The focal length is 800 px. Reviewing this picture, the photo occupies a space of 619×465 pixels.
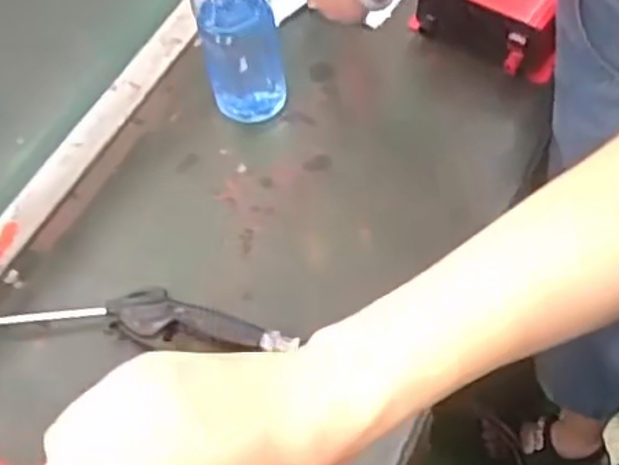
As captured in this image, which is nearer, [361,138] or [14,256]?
[14,256]

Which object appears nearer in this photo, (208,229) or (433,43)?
(208,229)

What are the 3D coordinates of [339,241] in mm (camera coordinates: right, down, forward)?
(29, 9, 739)

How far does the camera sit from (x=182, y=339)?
66.6 centimetres

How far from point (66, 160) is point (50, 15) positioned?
0.447 metres

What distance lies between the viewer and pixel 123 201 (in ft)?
2.480

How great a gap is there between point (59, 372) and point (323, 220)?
26.3 centimetres

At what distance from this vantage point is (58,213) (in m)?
0.759

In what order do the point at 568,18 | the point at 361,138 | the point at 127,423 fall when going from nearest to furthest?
the point at 127,423, the point at 568,18, the point at 361,138

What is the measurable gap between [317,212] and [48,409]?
28.6 centimetres

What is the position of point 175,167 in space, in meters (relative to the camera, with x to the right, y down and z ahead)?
(-0.125, -0.060, 0.789)

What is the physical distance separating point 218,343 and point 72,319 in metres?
0.127

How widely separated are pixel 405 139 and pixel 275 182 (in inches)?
5.57

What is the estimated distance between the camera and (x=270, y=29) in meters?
0.759

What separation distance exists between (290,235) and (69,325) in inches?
8.05

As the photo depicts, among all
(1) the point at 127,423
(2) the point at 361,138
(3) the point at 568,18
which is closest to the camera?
(1) the point at 127,423

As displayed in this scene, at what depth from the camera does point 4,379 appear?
2.203 ft

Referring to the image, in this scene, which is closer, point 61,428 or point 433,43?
point 61,428

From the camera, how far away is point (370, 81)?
0.849 meters

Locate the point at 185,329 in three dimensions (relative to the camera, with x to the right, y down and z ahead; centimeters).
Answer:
(-10.1, 8.1, 66.7)

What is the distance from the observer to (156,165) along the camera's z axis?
31.08 inches

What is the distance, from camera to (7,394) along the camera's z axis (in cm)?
66.7

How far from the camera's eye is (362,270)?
0.727 metres
